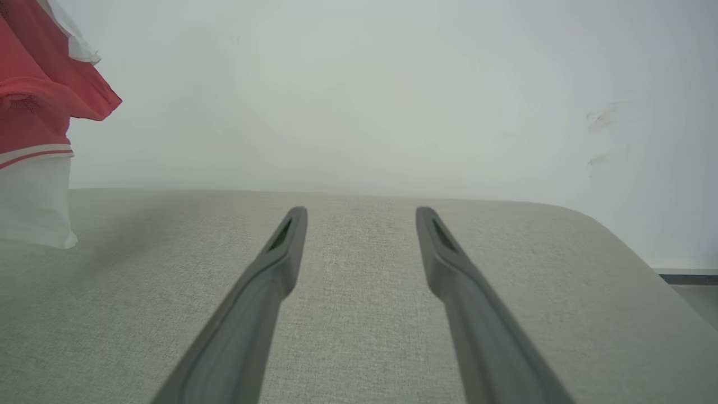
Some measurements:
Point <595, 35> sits 47.1 centimeters from the camera.
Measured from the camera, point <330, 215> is 42.1 centimeters away.
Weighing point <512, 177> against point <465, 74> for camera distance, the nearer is point <465, 74>.
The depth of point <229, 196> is 48.8 centimeters.
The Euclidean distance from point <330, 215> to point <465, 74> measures 37.4 centimeters.
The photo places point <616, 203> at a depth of 62.5 centimeters.
